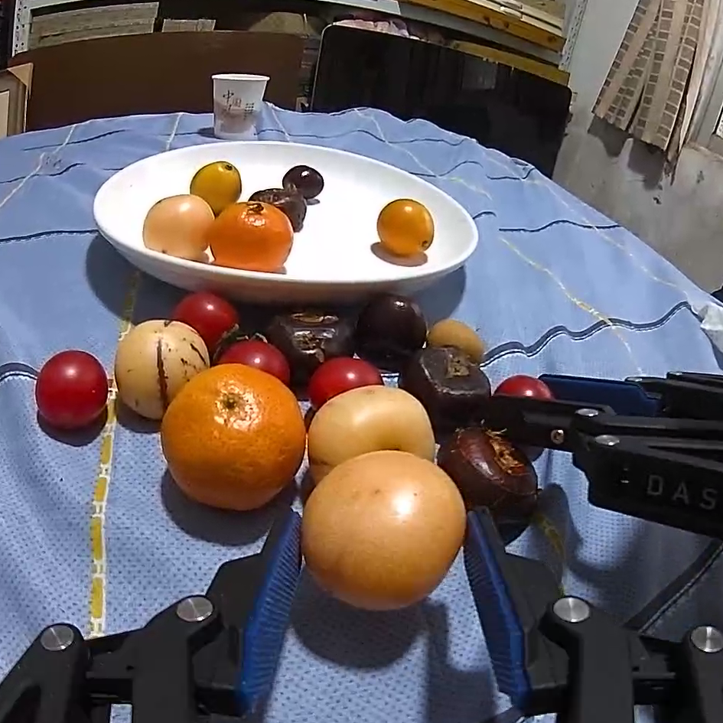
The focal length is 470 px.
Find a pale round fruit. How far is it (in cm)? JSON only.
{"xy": [385, 520], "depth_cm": 10.8}
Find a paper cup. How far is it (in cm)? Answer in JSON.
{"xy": [236, 92], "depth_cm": 45.9}
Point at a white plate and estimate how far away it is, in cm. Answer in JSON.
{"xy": [330, 265], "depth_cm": 27.7}
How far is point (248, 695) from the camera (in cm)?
6.2
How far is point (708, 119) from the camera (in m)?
1.134
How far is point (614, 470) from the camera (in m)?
0.112
